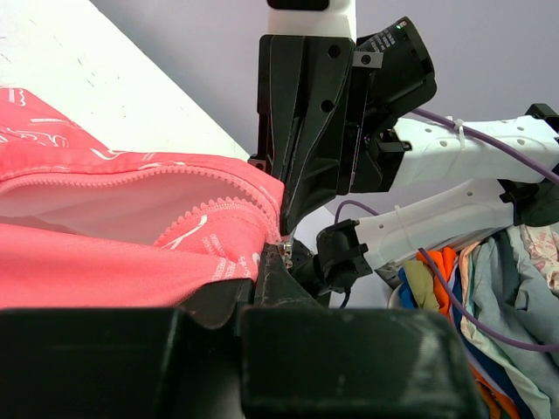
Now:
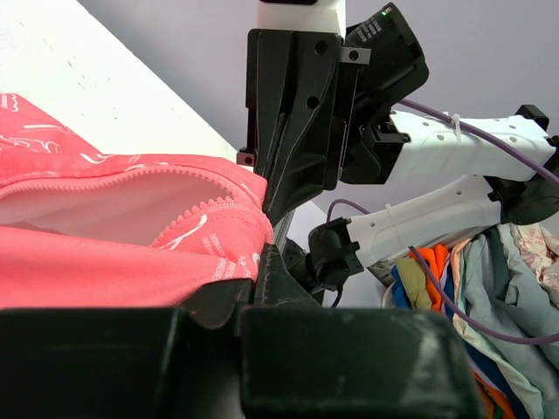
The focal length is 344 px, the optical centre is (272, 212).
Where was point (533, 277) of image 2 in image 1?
[543, 282]
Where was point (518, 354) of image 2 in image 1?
[527, 360]
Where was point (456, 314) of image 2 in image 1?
[464, 318]
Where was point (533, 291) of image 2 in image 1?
[543, 297]
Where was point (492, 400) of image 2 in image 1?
[498, 405]
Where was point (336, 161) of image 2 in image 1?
[349, 166]
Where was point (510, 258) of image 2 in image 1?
[520, 263]
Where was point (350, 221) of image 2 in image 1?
[358, 222]
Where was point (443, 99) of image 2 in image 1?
[454, 101]
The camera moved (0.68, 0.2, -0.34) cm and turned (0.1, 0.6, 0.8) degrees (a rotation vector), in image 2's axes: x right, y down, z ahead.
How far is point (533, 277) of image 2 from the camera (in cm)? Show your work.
Match in image 1: (543, 282)
Lens distortion: small
Corrected for the turn = (543, 282) rotated by (-0.1, -0.6, -0.8) degrees = (538, 278)
Parallax in x = 538 − 533 = 5 px, too small to triangulate
Depth by eye ≈ 59.1 cm
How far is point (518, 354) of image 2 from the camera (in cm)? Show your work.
Match in image 1: (527, 360)
Lens distortion: small
Corrected for the turn = (527, 360) rotated by (-0.1, -0.6, -0.8) degrees = (524, 356)
Parallax in x = 524 − 518 = 6 px, too small to triangulate
Depth by eye ≈ 61.5 cm
